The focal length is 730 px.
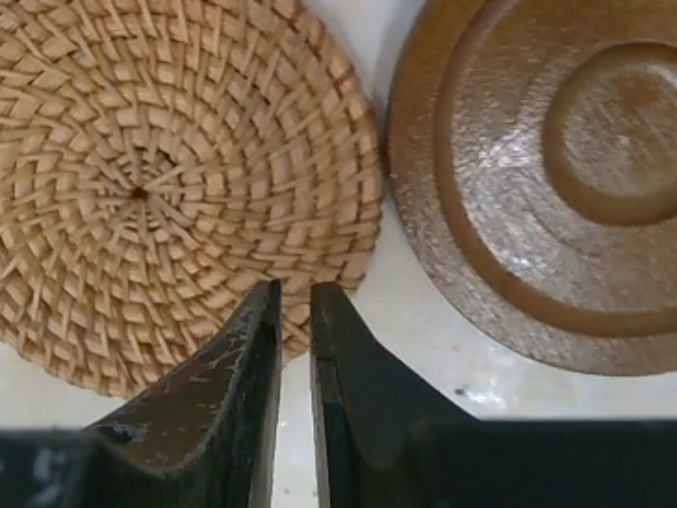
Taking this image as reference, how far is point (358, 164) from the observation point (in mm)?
163

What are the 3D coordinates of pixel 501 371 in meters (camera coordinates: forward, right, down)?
(0.184, 0.040, 0.029)

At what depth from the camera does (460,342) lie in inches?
7.15

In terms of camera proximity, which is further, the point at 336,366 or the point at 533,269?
the point at 533,269

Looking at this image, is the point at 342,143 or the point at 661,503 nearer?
the point at 661,503

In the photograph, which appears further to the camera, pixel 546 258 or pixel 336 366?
pixel 546 258

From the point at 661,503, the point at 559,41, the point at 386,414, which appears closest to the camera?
the point at 661,503

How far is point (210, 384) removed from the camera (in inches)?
3.53

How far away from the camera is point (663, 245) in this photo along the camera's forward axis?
166 millimetres

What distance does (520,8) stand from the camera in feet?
0.485

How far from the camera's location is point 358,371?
0.095 meters

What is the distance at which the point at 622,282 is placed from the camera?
0.552 feet

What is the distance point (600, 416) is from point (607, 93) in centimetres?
8.2

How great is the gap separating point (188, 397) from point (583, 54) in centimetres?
11.3

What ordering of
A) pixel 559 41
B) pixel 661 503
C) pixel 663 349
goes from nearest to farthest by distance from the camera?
pixel 661 503, pixel 559 41, pixel 663 349

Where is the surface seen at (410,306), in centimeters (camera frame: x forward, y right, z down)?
(17.8, 1.7, 1.2)

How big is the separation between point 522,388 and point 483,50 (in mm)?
85

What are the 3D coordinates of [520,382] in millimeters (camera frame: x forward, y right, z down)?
(185, 45, 32)

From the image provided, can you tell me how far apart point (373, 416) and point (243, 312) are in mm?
45

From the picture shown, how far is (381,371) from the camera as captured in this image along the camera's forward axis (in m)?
0.095

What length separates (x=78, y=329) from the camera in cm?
17.3

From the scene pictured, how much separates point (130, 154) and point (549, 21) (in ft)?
0.312
